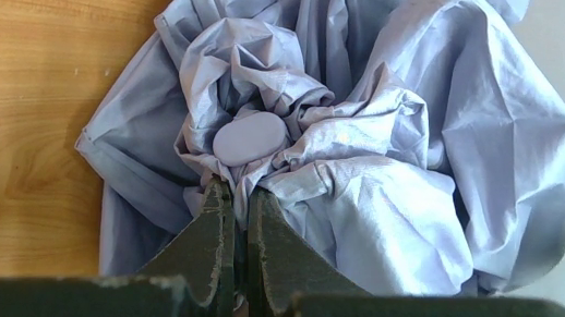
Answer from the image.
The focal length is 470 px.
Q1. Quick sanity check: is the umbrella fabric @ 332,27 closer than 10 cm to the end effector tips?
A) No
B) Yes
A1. B)

